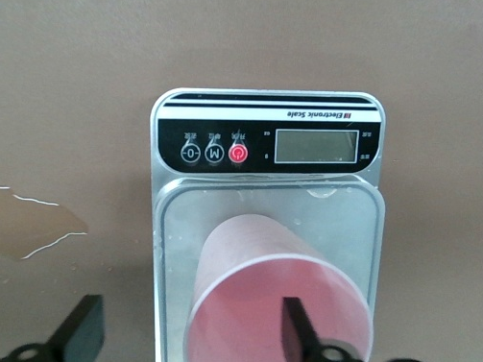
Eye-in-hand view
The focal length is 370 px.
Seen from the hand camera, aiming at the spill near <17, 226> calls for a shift up.
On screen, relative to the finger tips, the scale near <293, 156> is higher.
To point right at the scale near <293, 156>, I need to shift 5.8 cm right and 6.4 cm up.
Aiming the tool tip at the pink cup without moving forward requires 1.4 cm right and 2.4 cm down.
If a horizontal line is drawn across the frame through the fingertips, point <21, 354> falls below it.
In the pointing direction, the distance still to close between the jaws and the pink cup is 1.7 cm.
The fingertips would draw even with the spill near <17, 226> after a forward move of 8.2 cm.
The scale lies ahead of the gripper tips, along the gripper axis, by 7.5 cm.
